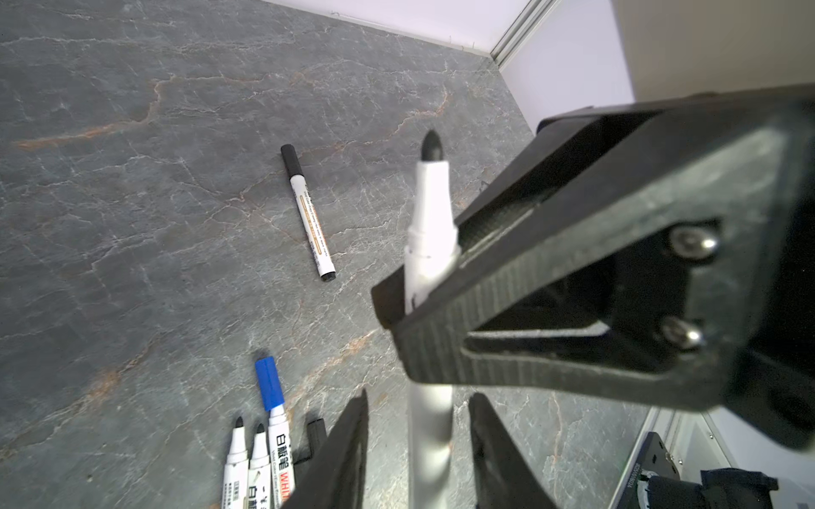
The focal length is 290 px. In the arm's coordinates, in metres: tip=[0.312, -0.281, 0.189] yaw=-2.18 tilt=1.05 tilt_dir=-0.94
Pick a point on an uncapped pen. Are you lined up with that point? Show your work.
Uncapped pen: pixel (430, 198)
Spot straight below the gripper: (410, 416)
Error right in the image ≈ -0.025 m (as if seen from straight overhead; perspective puts the point's pixel right of the landing spot)
Error up in the image ≈ 0.037 m
Image right, in the arm's axes = (cos(yaw), sin(yaw)) = (cos(-2.18), sin(-2.18)) = (-0.572, -0.820)
Image up, in the arm's axes = (-sin(yaw), cos(yaw)) = (0.820, -0.572)
Move = error right · image right + error up · image up = -0.025 · (-0.572, -0.820) + 0.037 · (0.820, -0.572) = (0.045, -0.001) m
New position = tip + move = (0.312, -0.281) + (0.045, -0.001) = (0.357, -0.282) m
Distance to move = √(0.045² + (-0.001)²) = 0.045 m
Lined up (within 0.02 m)? 0.045 ≥ 0.02, so no
